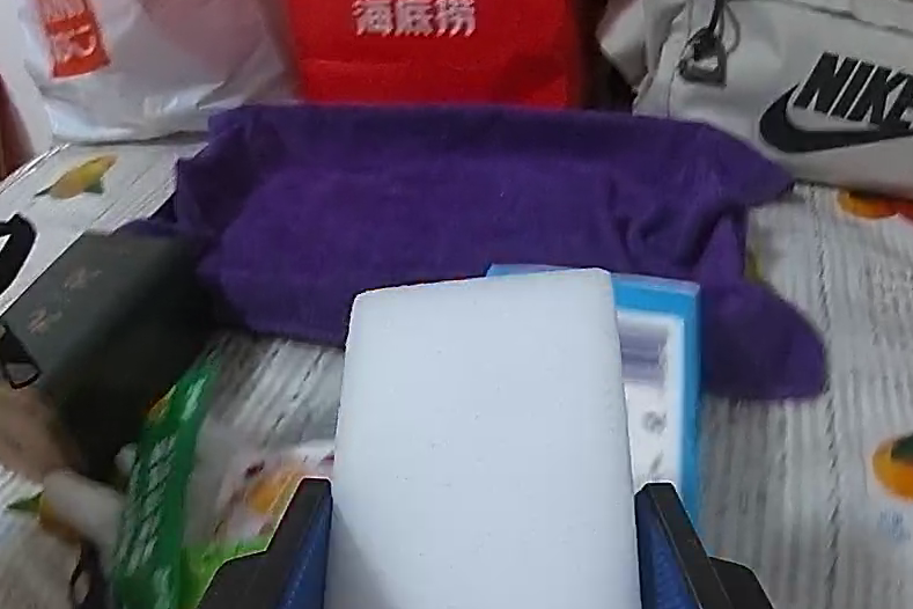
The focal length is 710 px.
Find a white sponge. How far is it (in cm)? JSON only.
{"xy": [481, 581], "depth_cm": 10.0}
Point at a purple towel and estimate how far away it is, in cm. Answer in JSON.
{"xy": [314, 205], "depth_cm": 45.0}
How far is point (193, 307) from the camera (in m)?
0.338
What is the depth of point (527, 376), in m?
0.116
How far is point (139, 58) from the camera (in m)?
0.483
